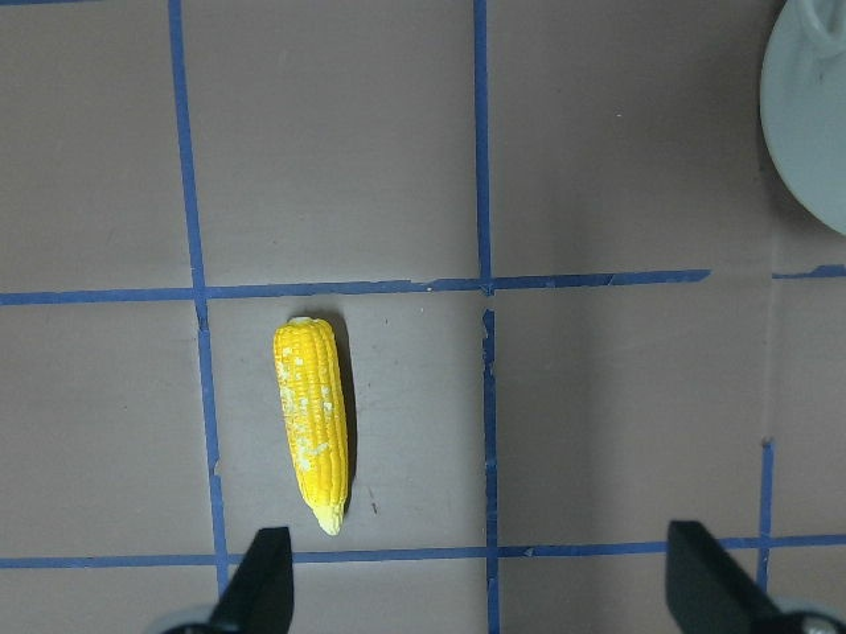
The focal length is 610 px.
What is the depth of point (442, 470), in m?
0.535
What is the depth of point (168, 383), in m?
0.525
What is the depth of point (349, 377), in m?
0.524
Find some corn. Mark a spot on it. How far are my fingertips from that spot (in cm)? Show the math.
Where the fingertips would meet: at (474, 539), depth ~ 16.0 cm
Corn: at (304, 342), depth ~ 47.4 cm
Forward = object depth - fingertip depth = 47.4 - 16.0 = 31.4 cm
Right of the fingertips ~ -10.7 cm
Down from the fingertips ~ -3.9 cm
Distance = sqrt(forward**2 + right**2 + down**2) = sqrt(31.4**2 + (-10.7)**2 + (-3.9)**2) = 33.4 cm
